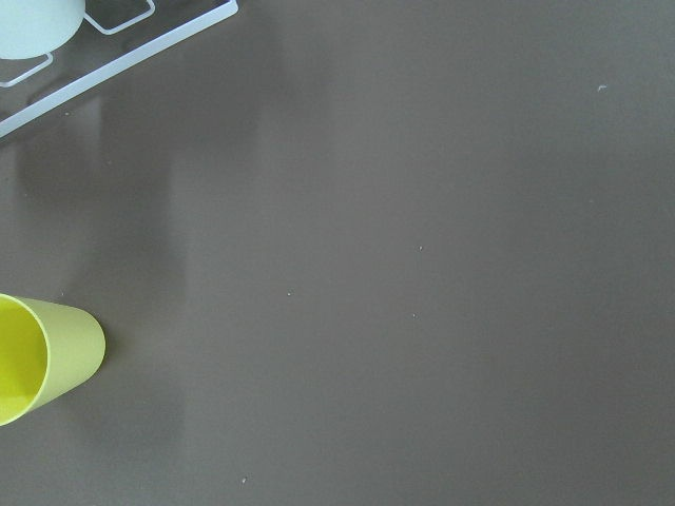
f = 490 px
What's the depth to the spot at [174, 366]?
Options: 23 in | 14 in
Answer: 14 in
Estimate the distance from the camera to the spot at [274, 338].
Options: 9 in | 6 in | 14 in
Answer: 14 in
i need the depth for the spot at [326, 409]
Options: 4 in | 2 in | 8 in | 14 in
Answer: 14 in
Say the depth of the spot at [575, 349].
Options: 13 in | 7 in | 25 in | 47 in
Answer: 13 in
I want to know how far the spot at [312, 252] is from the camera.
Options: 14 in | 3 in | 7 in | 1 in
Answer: 14 in
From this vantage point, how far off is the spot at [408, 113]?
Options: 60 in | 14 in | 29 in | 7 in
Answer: 14 in
